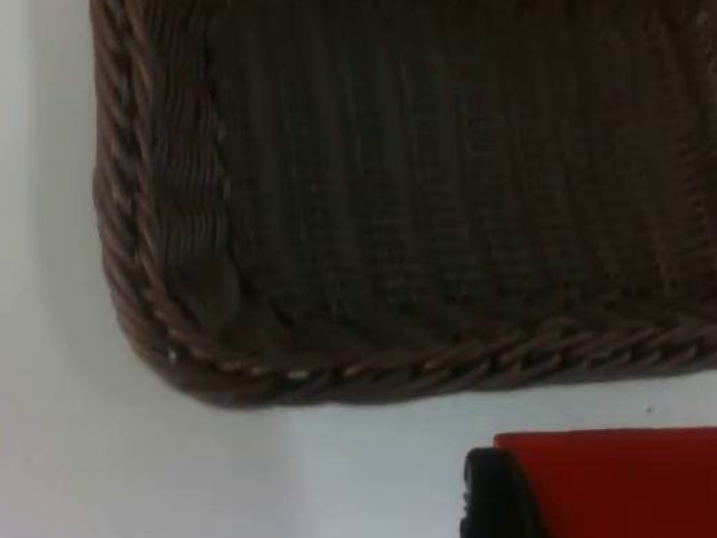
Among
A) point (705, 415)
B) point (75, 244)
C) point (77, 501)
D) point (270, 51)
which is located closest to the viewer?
point (77, 501)

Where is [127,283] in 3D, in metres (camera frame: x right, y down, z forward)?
(-0.061, 0.004, 0.226)

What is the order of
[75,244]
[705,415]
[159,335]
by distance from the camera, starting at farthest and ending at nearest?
[705,415] > [75,244] > [159,335]

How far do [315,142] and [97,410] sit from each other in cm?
11.9

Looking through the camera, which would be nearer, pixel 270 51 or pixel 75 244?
pixel 75 244

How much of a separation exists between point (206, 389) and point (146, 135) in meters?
0.073

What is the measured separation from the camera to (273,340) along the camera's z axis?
0.248m

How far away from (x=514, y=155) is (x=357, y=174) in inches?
2.57

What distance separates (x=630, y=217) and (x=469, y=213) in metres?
0.068

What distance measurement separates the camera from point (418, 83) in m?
0.326

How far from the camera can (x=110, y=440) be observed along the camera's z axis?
275 mm

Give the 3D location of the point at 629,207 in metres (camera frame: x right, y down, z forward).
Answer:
(0.107, -0.024, 0.335)

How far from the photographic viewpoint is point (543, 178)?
329 mm

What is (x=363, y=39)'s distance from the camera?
0.324 meters

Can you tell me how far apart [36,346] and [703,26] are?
0.299 meters

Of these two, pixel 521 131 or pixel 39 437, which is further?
pixel 521 131

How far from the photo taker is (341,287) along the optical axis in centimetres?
29.4

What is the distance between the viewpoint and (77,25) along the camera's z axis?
12.26 inches

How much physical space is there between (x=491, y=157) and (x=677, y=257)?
0.084 metres

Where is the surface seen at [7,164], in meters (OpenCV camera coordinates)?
(-0.119, -0.035, 0.291)

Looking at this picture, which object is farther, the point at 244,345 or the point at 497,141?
the point at 497,141

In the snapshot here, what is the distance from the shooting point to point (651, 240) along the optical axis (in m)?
0.332

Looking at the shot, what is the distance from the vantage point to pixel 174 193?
9.86 inches
